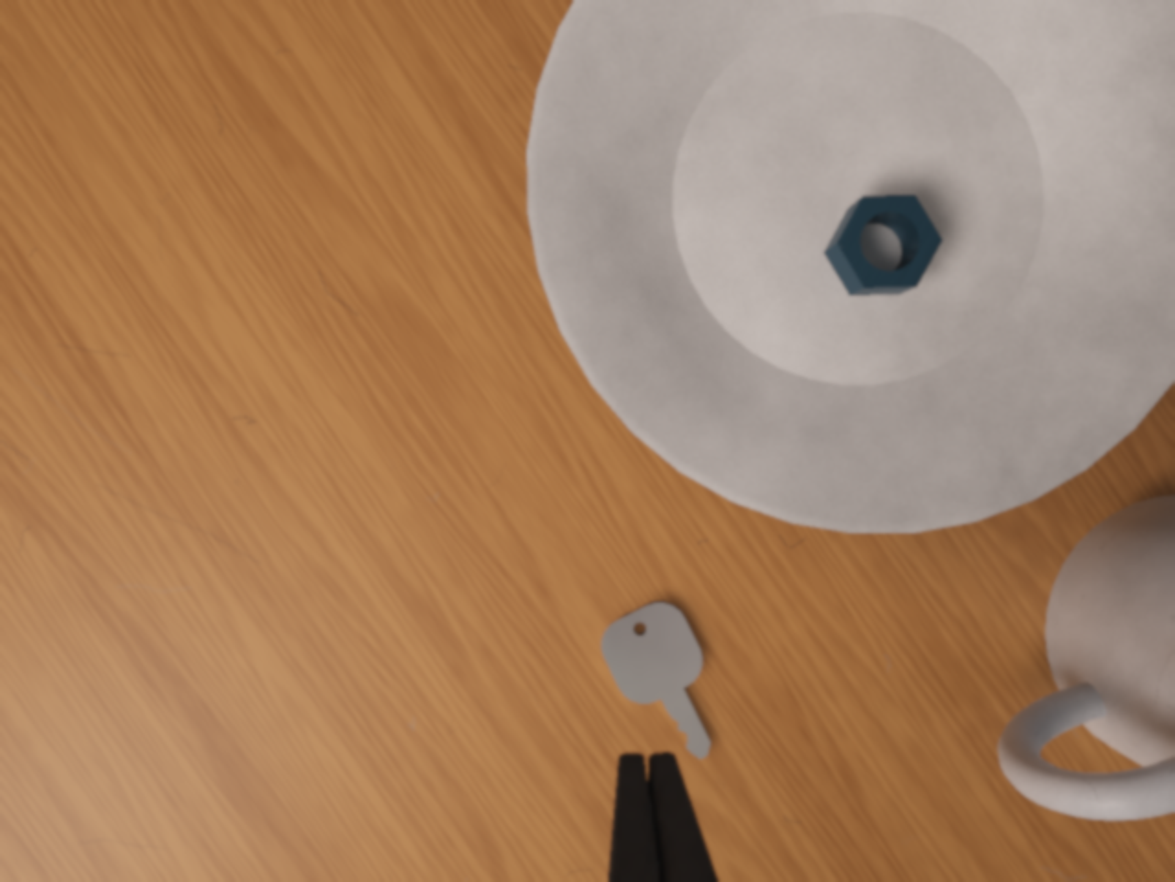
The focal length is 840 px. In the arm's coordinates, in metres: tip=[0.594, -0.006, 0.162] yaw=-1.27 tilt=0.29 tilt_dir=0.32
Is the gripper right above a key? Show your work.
Key: pixel (658, 664)
Where the gripper would land: (624, 645)
Error right in the picture ≈ 0.010 m
Error up in the picture ≈ -0.006 m
Picture right, in the arm's axes = (cos(yaw), sin(yaw)) = (cos(-1.27), sin(-1.27)) = (0.296, -0.955)
Picture up, in the arm's axes = (-sin(yaw), cos(yaw)) = (0.955, 0.296)
Move = error right * picture right + error up * picture up = 0.010 * (0.296, -0.955) + (-0.006) * (0.955, 0.296) = (-0.003, -0.011) m
Goal = tip + move = (0.594, -0.006) + (-0.003, -0.011) = (0.591, -0.017) m
Length of the move = sqrt((-0.003)^2 + (-0.011)^2) = 0.011 m
Lined up (within 0.02 m)? 0.011 < 0.02, so yes
